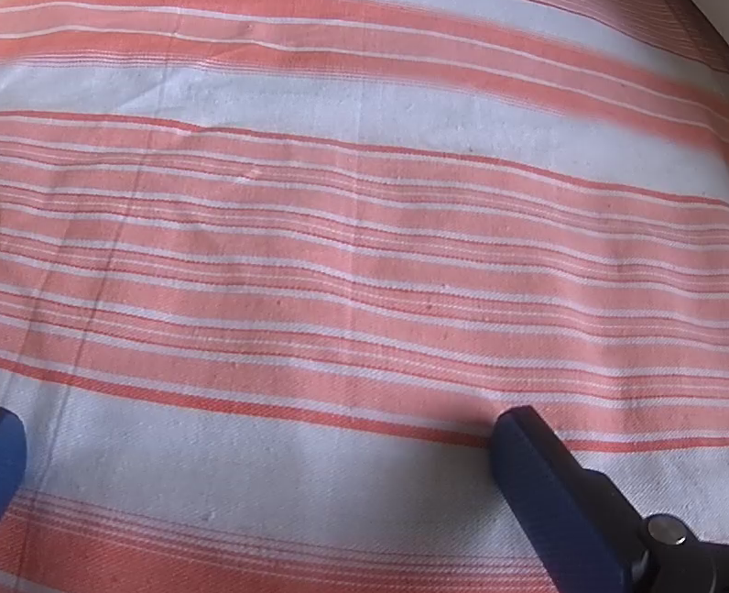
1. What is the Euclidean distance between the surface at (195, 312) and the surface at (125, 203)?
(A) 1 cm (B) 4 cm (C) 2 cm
(B) 4 cm
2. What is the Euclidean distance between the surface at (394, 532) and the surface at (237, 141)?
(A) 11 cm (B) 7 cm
(A) 11 cm
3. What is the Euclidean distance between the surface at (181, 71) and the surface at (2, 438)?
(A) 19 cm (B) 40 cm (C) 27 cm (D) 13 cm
(D) 13 cm
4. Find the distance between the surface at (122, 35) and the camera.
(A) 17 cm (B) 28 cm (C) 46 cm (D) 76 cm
(A) 17 cm
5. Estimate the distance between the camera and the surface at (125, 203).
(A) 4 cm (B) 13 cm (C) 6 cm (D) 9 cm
(B) 13 cm
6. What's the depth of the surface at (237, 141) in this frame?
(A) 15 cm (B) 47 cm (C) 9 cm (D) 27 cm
(A) 15 cm
